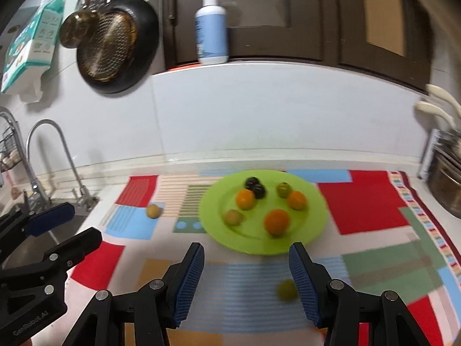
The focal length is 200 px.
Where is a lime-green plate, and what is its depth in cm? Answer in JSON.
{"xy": [308, 230], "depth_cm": 28.5}
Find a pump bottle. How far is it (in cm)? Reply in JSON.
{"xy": [211, 35], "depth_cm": 27.6}
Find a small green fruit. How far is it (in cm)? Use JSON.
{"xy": [286, 289], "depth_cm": 20.1}
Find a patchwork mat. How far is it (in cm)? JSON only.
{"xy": [365, 204], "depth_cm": 34.6}
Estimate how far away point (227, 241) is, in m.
0.271
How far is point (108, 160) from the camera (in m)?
0.420
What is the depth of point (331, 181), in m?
0.406
